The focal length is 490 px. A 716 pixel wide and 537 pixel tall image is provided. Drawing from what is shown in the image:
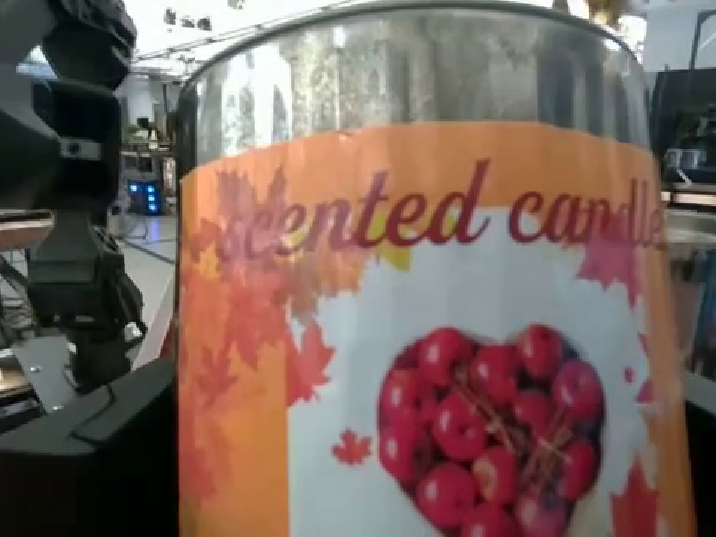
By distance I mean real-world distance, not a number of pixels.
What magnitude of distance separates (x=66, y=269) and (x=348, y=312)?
1.621ft

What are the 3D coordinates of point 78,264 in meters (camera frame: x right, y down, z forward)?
(-0.273, -0.004, 0.470)

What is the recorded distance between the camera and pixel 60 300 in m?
0.475

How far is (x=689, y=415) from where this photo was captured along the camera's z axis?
69 mm

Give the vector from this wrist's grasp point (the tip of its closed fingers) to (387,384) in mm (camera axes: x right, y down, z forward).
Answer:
(-8, -3, -49)

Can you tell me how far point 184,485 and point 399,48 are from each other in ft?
0.219

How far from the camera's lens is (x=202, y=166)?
0.074 meters

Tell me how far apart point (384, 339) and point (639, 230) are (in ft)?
0.131

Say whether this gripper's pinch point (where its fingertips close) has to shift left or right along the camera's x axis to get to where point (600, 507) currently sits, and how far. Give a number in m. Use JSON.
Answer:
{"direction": "right", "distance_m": 0.019}

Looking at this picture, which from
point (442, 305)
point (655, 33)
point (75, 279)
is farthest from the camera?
point (655, 33)

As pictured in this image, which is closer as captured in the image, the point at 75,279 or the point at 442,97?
the point at 442,97

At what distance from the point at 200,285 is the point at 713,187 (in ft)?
11.132

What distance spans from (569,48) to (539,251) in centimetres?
3.0

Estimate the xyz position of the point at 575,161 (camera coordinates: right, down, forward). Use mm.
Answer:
(29, -14, 64)

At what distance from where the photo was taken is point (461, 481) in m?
0.057

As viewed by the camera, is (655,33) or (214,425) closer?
(214,425)

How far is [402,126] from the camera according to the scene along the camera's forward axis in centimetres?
6.3

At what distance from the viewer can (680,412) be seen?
0.070 m

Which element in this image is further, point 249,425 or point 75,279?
point 75,279

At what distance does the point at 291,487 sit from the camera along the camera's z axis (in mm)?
61

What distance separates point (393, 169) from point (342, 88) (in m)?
0.013

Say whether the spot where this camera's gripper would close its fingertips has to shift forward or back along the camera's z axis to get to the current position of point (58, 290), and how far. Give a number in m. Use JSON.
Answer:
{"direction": "forward", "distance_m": 0.359}

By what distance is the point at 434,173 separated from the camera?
63 millimetres

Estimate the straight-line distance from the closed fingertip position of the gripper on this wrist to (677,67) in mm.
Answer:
4374

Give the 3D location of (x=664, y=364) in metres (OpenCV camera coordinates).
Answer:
(0.045, 0.014, 0.070)

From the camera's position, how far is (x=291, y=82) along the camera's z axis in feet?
0.221

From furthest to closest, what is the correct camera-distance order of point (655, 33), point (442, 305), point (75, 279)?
point (655, 33)
point (75, 279)
point (442, 305)
